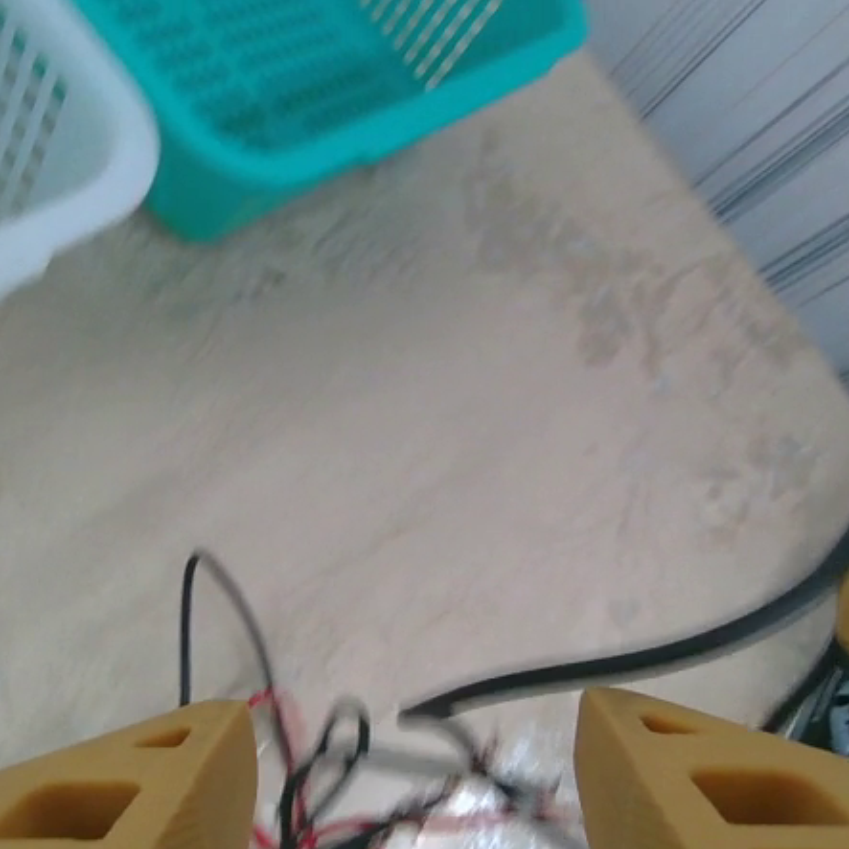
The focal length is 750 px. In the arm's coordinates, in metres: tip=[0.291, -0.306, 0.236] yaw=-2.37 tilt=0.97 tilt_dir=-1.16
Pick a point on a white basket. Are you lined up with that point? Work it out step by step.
White basket: at (20, 125)
Spot straight below the gripper: (131, 763)
Error right in the picture ~ -0.081 m
Error up in the picture ~ 0.206 m
Picture right, in the arm's axes = (cos(yaw), sin(yaw)) = (cos(-2.37), sin(-2.37)) = (-0.717, -0.697)
Picture up, in the arm's axes = (-sin(yaw), cos(yaw)) = (0.697, -0.717)
Move = error right * picture right + error up * picture up = -0.081 * (-0.717, -0.697) + 0.206 * (0.697, -0.717) = (0.202, -0.091) m
New position = tip + move = (0.291, -0.306) + (0.202, -0.091) = (0.493, -0.397) m
Length of the move = sqrt(0.202**2 + (-0.091)**2) = 0.222 m
Lined up (within 0.02 m)? 0.222 >= 0.02, so no
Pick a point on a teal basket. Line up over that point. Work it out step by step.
Teal basket: at (276, 92)
Spot straight below the gripper: (131, 763)
Error right in the picture ~ 0.022 m
Error up in the picture ~ 0.340 m
Picture right, in the arm's axes = (cos(yaw), sin(yaw)) = (cos(-2.37), sin(-2.37)) = (-0.717, -0.697)
Picture up, in the arm's axes = (-sin(yaw), cos(yaw)) = (0.697, -0.717)
Move = error right * picture right + error up * picture up = 0.022 * (-0.717, -0.697) + 0.340 * (0.697, -0.717) = (0.221, -0.259) m
New position = tip + move = (0.291, -0.306) + (0.221, -0.259) = (0.512, -0.565) m
Length of the move = sqrt(0.221**2 + (-0.259)**2) = 0.340 m
Lined up before the move (within 0.02 m)? 0.340 >= 0.02, so no
